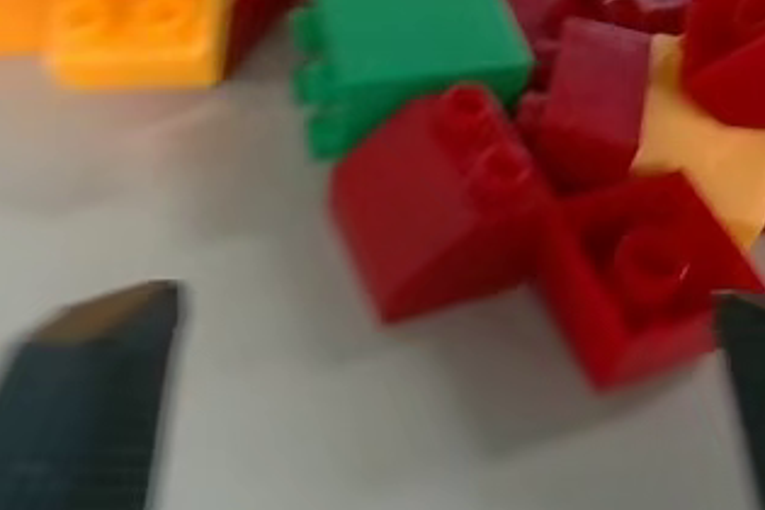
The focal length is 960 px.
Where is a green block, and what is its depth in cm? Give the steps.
Location: (389, 37)
Edges: (297, 76), (508, 11)
Span in the image = √((508 − 297)² + (76 − 11)²) = 221 px
Real span ≈ 4.2 cm
Depth = focal length × real span / span in the image = 960 × 4.2 / 221 = 18.2 cm
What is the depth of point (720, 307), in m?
0.104
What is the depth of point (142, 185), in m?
0.191
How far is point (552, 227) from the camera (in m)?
0.166
